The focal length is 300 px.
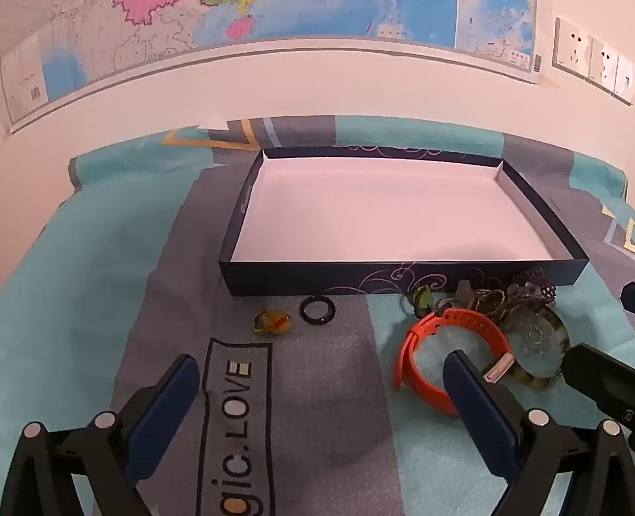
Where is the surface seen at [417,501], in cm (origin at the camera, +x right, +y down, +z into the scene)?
(4.8, 11.7, 10.5)

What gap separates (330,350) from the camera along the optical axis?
0.174 m

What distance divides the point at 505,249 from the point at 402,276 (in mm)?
126

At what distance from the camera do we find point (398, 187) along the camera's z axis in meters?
0.308

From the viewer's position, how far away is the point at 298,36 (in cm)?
30.4

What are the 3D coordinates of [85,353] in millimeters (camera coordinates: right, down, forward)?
(-168, 67, 164)

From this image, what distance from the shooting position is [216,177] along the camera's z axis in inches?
13.08

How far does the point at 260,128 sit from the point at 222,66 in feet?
0.342

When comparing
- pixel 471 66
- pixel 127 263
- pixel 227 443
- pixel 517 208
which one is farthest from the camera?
pixel 471 66

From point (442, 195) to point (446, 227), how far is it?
0.058 metres

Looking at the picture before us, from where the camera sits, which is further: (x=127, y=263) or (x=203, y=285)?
(x=127, y=263)

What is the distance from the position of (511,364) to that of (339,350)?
102 millimetres

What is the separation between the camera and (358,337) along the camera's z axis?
0.181 metres

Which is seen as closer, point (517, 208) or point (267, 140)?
point (517, 208)

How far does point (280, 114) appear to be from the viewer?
1.230ft

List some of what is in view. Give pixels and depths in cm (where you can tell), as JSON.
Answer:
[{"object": "black ring", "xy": [317, 311]}, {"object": "patterned cloth", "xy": [72, 296], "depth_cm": 20.2}, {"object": "orange watch", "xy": [446, 345]}, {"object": "shallow dark box", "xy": [367, 281], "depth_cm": 19.6}, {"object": "mottled bangle", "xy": [540, 345]}]

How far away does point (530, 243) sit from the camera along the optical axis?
244 mm

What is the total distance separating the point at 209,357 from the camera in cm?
16.9
